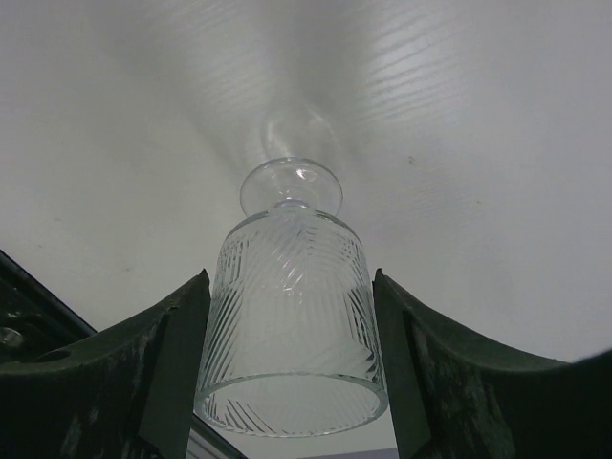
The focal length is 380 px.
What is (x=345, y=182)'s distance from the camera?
9.63 inches

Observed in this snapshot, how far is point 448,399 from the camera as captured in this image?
6.6 centimetres

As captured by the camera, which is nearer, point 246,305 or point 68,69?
point 246,305

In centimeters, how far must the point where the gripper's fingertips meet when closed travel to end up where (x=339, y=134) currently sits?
11.1

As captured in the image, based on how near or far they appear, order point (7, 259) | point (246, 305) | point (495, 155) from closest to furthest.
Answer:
point (246, 305), point (495, 155), point (7, 259)

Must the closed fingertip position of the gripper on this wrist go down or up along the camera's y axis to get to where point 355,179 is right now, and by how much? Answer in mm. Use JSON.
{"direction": "up", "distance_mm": 53}

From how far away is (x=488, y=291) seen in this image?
300mm

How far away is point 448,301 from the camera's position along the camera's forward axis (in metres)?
0.311

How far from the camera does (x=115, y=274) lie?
31.1 cm

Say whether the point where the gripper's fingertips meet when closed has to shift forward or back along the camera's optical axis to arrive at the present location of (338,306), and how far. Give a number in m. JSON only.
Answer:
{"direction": "back", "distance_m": 0.024}

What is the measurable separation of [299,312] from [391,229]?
0.162 metres

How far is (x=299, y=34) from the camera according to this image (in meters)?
0.192

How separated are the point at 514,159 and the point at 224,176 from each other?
183mm

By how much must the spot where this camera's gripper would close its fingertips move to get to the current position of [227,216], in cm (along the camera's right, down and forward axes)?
(-5.2, -3.0, 11.8)

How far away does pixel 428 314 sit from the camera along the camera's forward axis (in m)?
0.099

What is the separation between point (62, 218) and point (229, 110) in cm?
16.1

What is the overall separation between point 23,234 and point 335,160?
0.814 feet

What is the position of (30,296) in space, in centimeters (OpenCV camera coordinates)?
(-24.8, 5.8, 33.0)

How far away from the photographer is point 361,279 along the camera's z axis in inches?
5.62

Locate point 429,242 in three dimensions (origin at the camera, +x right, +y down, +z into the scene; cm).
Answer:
(8.8, 0.8, 27.2)

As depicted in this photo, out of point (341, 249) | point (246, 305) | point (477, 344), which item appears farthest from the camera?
point (341, 249)

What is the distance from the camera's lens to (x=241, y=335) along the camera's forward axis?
0.383 ft

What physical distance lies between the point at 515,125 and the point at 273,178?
14.4 cm

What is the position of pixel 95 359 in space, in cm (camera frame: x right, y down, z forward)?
(-4.1, 2.5, 7.2)

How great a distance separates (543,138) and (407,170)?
0.080 m

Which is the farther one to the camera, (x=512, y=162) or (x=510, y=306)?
(x=510, y=306)
